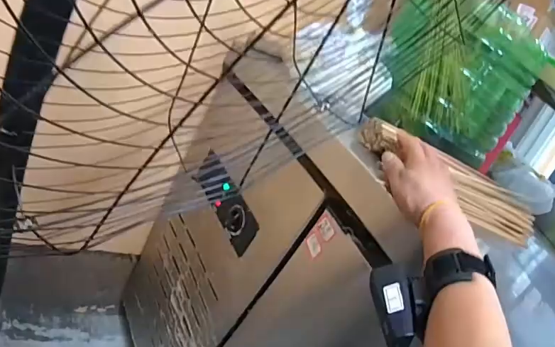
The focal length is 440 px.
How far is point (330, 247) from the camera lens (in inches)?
34.35

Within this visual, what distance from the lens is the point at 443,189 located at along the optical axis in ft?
1.38

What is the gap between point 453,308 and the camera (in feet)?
0.91

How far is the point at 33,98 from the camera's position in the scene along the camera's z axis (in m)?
0.29

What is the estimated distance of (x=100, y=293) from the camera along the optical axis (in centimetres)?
98.3

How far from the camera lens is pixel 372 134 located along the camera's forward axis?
540mm

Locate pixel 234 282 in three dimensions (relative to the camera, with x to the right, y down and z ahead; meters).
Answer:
(-0.065, 0.166, 0.653)

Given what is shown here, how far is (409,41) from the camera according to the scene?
0.68m

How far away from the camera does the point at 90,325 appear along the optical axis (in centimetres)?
96.8

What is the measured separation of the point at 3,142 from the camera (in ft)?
0.96
